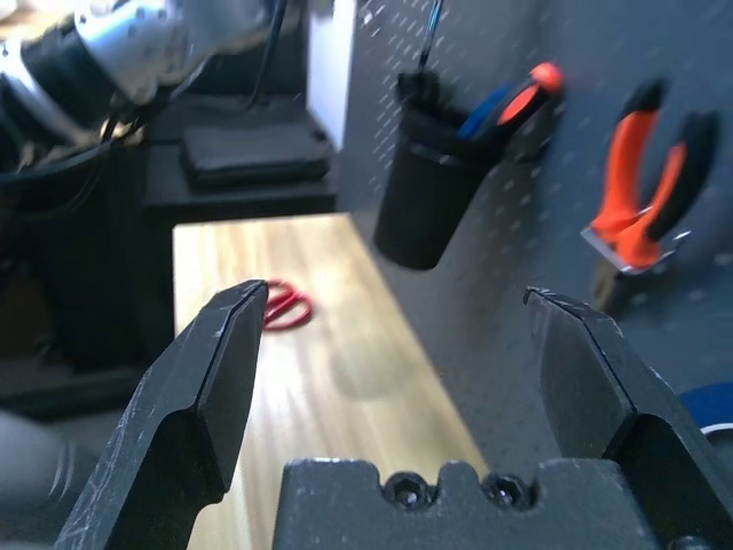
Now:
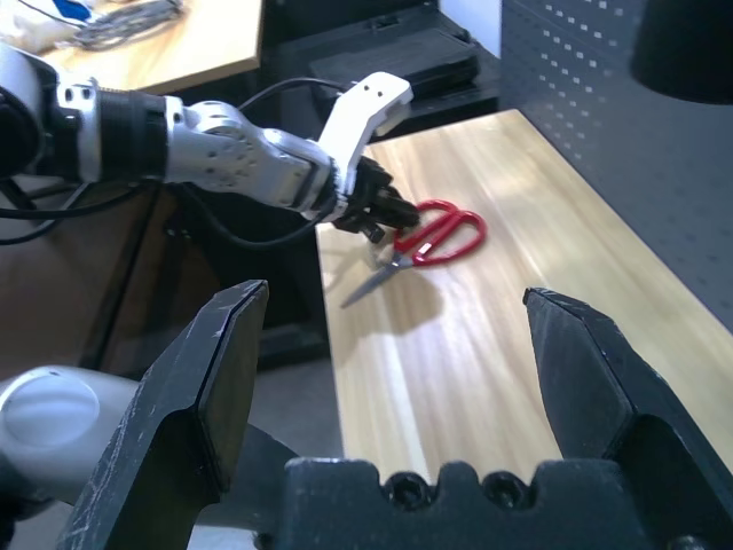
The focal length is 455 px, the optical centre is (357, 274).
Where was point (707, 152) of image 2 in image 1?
[439, 281]
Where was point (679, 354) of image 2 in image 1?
[418, 404]
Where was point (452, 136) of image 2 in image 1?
[295, 228]
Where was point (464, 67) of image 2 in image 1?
[317, 164]
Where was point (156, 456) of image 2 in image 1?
on the gripper
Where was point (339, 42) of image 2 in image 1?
[213, 113]
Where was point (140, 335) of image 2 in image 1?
out of view
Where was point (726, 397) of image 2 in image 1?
[437, 431]
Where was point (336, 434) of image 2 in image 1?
hidden
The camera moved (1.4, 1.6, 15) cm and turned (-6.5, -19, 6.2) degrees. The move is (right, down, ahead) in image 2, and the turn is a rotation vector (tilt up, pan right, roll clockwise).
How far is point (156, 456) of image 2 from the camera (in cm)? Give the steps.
Match in image 1: it moves with the camera, so can't triangulate
Estimated depth ~ 7.2 cm
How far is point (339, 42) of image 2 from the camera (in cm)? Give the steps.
Match in image 1: (213, 113)
Lens distortion: small
With the camera's turn undone = (213, 113) rotated by (6.5, 19, -6.2) degrees = (347, 71)
Disparity in y = 71 - 42 = 29 px
Pixels from centre = 71 - 274 = -203 px
Depth = (focal length * move down - pixels from centre * move ahead) / disparity = (455 * 1.6 - (-203) * 15) / 29 = (728 - (-3045)) / 29 = 3773 / 29 = 130.1 cm
